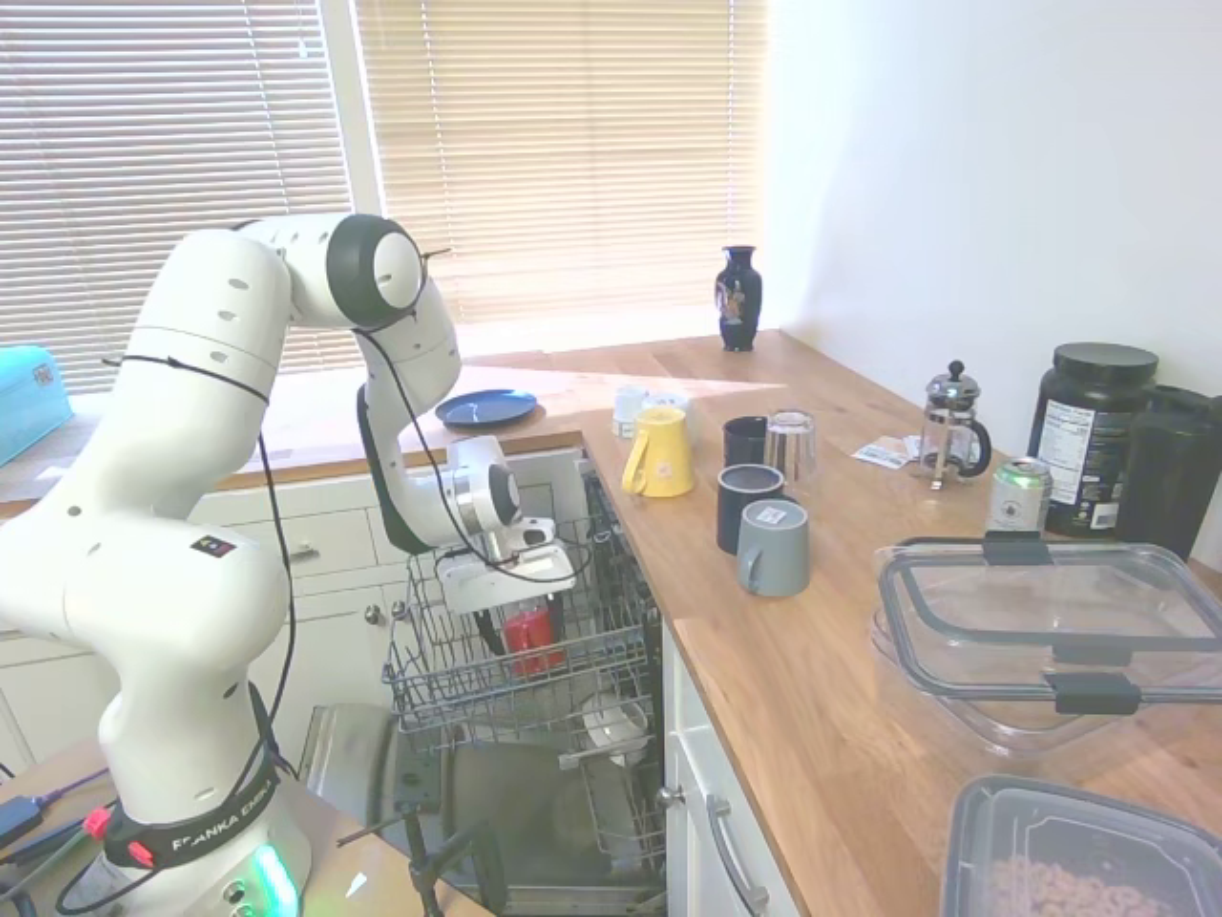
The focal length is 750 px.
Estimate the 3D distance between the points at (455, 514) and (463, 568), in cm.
16.2
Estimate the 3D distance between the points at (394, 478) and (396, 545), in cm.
9.9
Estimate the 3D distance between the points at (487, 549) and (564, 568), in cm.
11.7
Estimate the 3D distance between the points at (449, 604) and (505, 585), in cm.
8.9
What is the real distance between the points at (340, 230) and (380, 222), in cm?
3.6
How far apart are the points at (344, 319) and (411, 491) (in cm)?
33.7
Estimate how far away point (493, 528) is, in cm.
100.2
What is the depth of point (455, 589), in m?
1.117
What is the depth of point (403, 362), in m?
0.823
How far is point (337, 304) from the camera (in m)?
0.677
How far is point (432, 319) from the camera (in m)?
0.822
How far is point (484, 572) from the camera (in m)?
1.116
